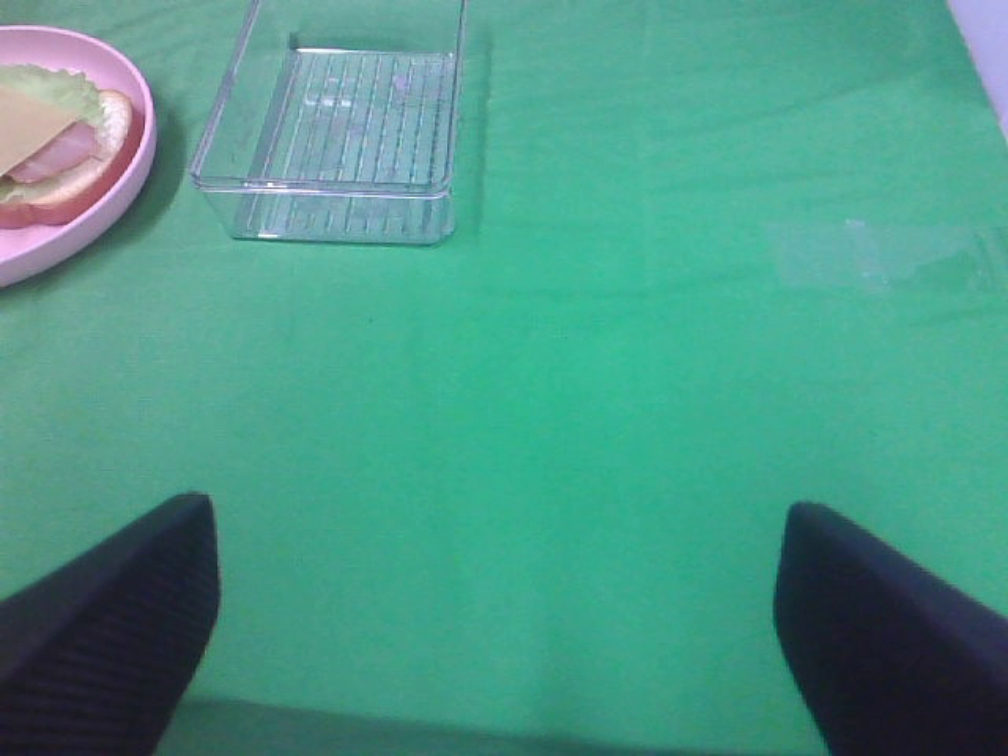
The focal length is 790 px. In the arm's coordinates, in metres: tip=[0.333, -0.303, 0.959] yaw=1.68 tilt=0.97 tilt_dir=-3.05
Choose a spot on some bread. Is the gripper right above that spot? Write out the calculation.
Bread: pixel (54, 200)
Where the gripper would land: (475, 754)
Offset right in the picture ≈ -0.226 m
Offset up in the picture ≈ 0.260 m
Picture right, in the arm's axes = (cos(yaw), sin(yaw)) = (cos(1.68), sin(1.68)) = (-0.109, 0.994)
Picture up, in the arm's axes = (-sin(yaw), cos(yaw)) = (-0.994, -0.109)
Move = offset right * picture right + offset up * picture up = -0.226 * (-0.109, 0.994) + 0.260 * (-0.994, -0.109) = (-0.234, -0.253) m
Goal = tip + move = (0.333, -0.303) + (-0.234, -0.253) = (0.099, -0.556) m
Distance to move = sqrt((-0.234)^2 + (-0.253)^2) = 0.345 m
Lined up (within 0.02 m)? 0.345 >= 0.02, so no
